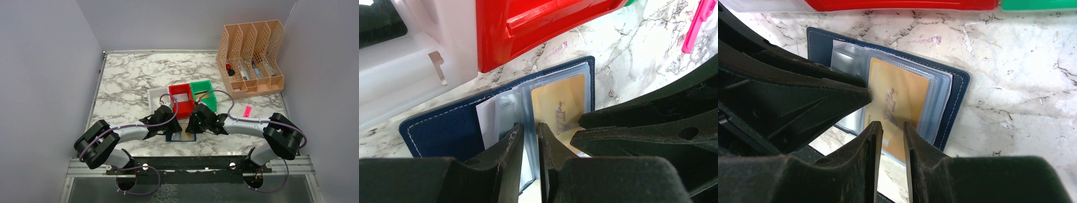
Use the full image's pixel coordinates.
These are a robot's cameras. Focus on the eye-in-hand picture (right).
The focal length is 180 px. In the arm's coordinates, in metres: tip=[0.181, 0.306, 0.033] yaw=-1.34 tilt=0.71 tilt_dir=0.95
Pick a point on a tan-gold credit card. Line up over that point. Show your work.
Tan-gold credit card: pixel (904, 93)
Spot straight below the gripper: (898, 120)
Offset right in the image ≈ 0.005 m
Offset up in the image ≈ 0.026 m
Image right, in the arm's axes = (cos(yaw), sin(yaw)) = (cos(-1.34), sin(-1.34)) = (0.229, -0.973)
Image up, in the arm's axes = (-sin(yaw), cos(yaw)) = (0.973, 0.229)
Move = offset right * image right + offset up * image up = 0.005 * (0.229, -0.973) + 0.026 * (0.973, 0.229) = (0.026, 0.001) m
Target = tip + move = (0.181, 0.306) + (0.026, 0.001) = (0.207, 0.307) m
Distance to move = sqrt(0.026^2 + 0.001^2) = 0.026 m
Lined up before moving (within 0.02 m)? 0.026 >= 0.02, so no
